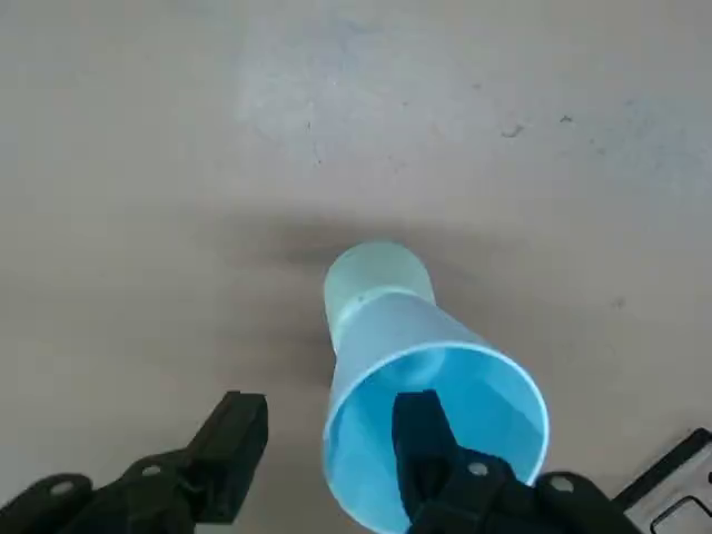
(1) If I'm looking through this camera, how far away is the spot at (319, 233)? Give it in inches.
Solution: about 11.3 in
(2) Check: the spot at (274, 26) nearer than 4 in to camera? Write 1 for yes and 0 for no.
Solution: 0
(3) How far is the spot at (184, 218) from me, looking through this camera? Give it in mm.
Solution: about 283 mm
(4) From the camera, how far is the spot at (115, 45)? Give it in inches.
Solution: about 10.1 in
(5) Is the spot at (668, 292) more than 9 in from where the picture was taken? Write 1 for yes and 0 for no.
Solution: 1
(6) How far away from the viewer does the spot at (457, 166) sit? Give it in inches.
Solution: about 11.0 in
